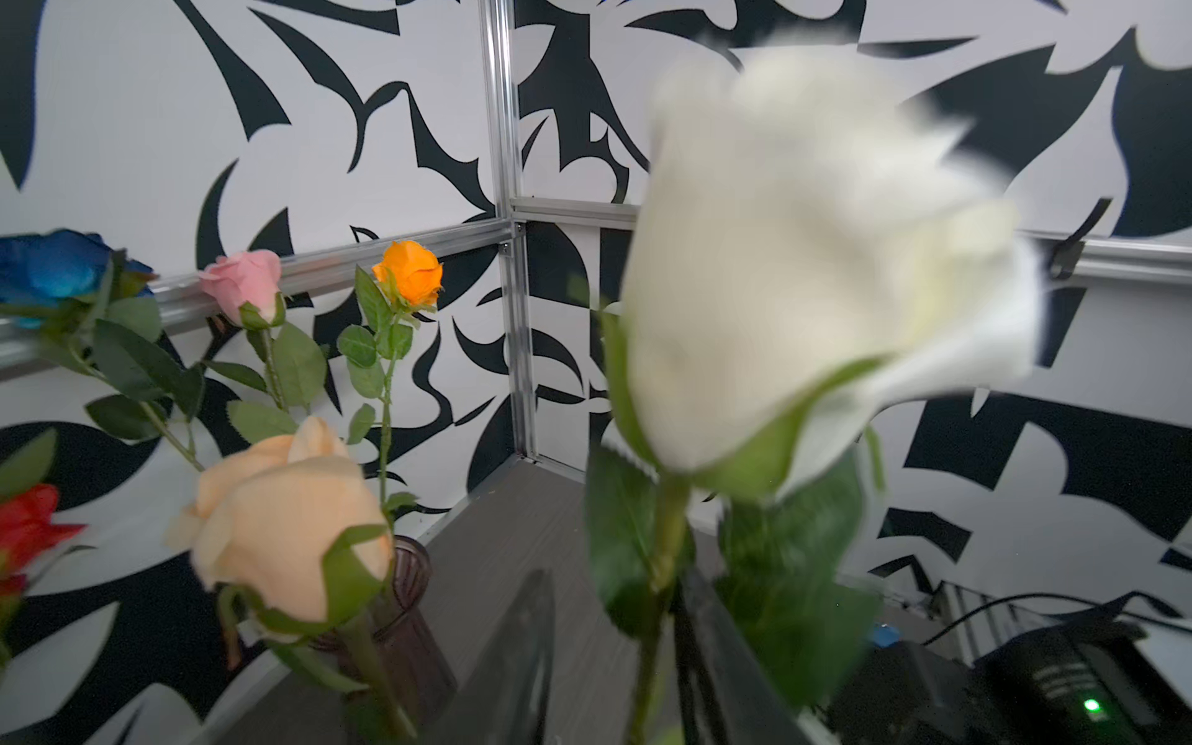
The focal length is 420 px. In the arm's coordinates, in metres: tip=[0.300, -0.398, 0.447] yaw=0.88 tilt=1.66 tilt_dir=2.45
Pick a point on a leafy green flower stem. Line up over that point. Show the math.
Leafy green flower stem: pixel (652, 632)
Going straight down, the gripper lands at: (607, 596)
Offset right in the picture ~ 0.010 m
Offset up in the picture ~ -0.002 m
Picture right, in the arm's axes = (cos(yaw), sin(yaw)) = (cos(0.88), sin(0.88)) = (0.637, 0.771)
Picture up, in the arm's axes = (-sin(yaw), cos(yaw)) = (-0.771, 0.637)
Move = offset right * picture right + offset up * picture up = 0.010 * (0.637, 0.771) + (-0.002) * (-0.771, 0.637) = (0.008, 0.006) m
New position = tip + move = (0.300, -0.398) + (0.008, 0.006) = (0.308, -0.392) m
Distance to move = sqrt(0.008**2 + 0.006**2) = 0.010 m
Lined up before the move (within 0.02 m)? 0.010 < 0.02, so yes
